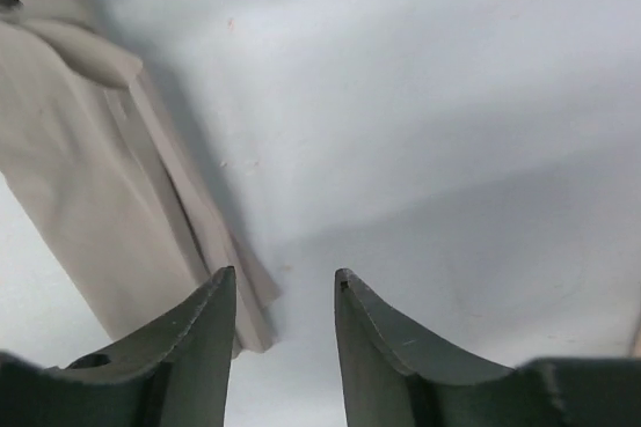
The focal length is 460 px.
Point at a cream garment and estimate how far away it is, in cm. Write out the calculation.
Position in the image: (63, 108)
Edge pixels: (24, 208), (163, 109)
Size in the image = sqrt((163 - 24)^2 + (208 - 109)^2) = 171 px
Physical size: about 8.1 cm
Distance from the camera = focal length * physical size / size in the image = 460 * 8.1 / 171 = 21.8 cm
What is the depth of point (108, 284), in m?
0.212
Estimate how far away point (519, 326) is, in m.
0.199
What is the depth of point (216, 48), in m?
0.194
